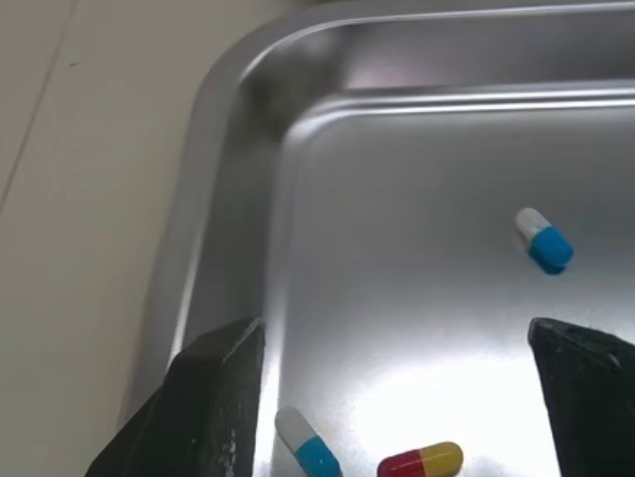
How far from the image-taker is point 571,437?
0.08 m

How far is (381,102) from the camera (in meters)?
0.20

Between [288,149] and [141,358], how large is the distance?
0.09 meters

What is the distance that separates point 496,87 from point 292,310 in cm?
10.4

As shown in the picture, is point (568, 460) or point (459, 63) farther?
point (459, 63)

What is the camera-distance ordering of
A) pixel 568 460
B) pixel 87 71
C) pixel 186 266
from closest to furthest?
pixel 568 460, pixel 186 266, pixel 87 71

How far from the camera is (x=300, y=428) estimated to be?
0.14 metres

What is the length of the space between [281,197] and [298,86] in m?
0.04

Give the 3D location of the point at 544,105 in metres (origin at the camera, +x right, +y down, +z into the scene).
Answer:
(0.076, -0.044, 0.191)

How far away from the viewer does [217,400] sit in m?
0.07

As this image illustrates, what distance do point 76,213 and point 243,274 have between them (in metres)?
0.08

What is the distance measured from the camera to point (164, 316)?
14.1cm

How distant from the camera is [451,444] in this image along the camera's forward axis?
13.6 cm

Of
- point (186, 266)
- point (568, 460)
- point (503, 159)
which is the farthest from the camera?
point (503, 159)

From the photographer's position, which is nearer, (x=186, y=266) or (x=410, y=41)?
(x=186, y=266)

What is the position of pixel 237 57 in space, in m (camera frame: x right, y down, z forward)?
(-0.026, -0.058, 0.191)

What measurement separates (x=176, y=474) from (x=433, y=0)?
0.578 feet

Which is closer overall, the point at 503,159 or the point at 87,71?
the point at 503,159

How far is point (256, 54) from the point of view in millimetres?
190

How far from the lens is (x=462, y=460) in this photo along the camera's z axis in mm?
134

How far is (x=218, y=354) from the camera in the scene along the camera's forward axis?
0.08 meters

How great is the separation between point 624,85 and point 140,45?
18.7cm

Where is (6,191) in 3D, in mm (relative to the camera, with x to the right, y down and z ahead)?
(-112, -17, 214)
